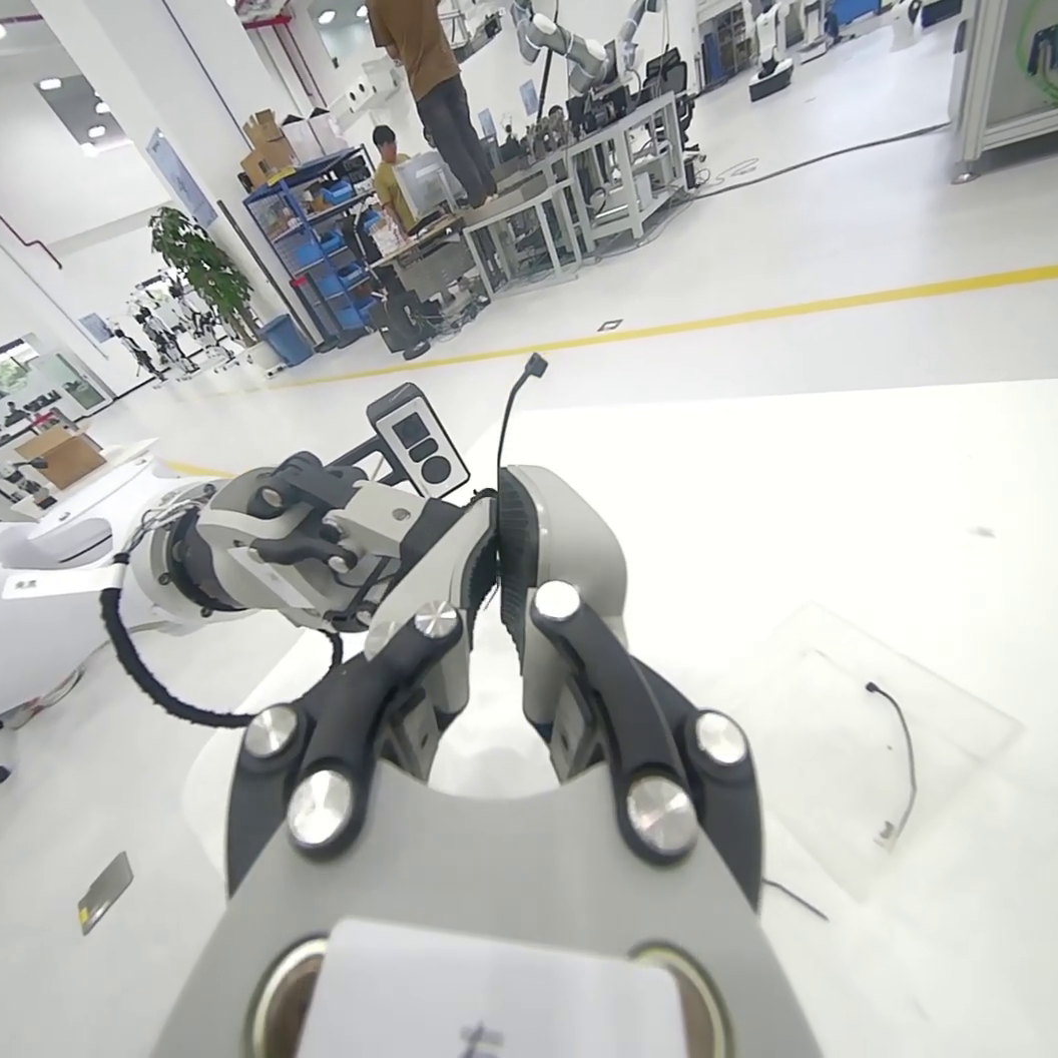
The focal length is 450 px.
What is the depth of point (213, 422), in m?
4.757
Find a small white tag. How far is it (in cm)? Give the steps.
Pixel: (397, 990)
Endpoints: (316, 988), (676, 988)
Size in pixels = 676 - 316 = 360 px
Physical size ≈ 3.6 cm
Distance = focal length · physical size / size in pixels = 450 · 3.6 / 360 = 4.5 cm
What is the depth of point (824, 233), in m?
2.315
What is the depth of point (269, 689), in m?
0.445
